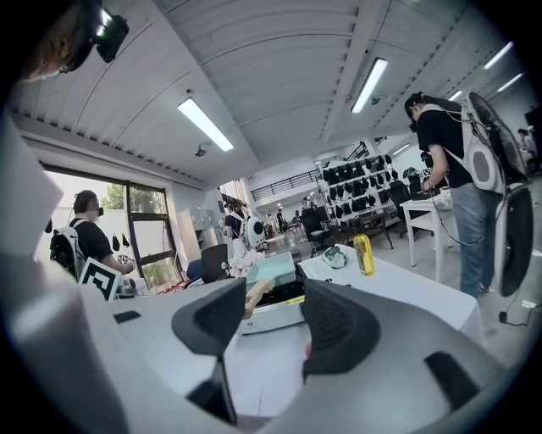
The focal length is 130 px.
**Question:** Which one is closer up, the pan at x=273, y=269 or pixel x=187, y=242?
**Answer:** the pan at x=273, y=269

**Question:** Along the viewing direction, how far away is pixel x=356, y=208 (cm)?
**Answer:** around 244.8 cm

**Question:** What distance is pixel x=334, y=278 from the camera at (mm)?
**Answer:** around 315 mm

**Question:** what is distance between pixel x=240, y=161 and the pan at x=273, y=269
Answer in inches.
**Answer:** around 129.3 in

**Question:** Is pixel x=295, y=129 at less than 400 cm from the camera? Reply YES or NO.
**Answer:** YES

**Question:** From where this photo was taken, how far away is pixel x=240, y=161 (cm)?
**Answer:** around 315.2 cm

